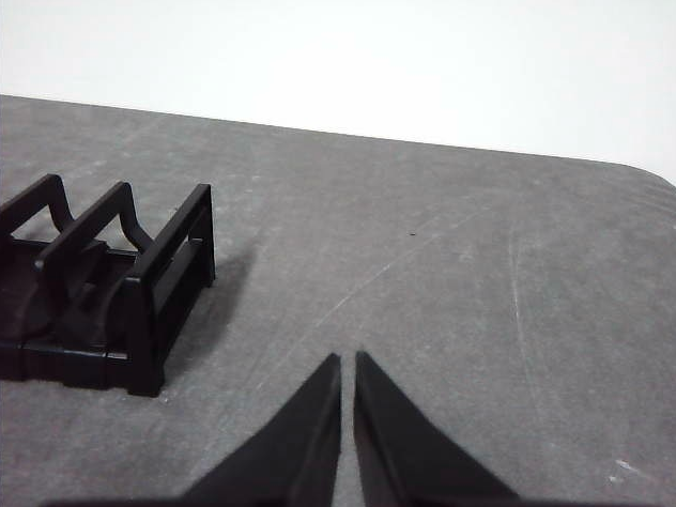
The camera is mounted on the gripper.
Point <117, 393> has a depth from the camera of 27.1 centimeters.
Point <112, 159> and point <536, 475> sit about 50.9 centimeters from each other.
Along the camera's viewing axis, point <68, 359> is 26.4 centimeters out.
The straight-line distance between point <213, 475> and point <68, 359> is 23.0 centimeters.
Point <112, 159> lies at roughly 54.3 centimeters from the camera.
